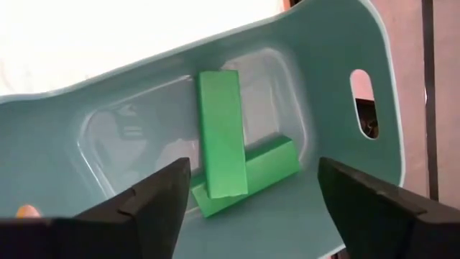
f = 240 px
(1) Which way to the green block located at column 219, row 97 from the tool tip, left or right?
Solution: left
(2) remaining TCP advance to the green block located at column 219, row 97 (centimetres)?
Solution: ~6.8 cm
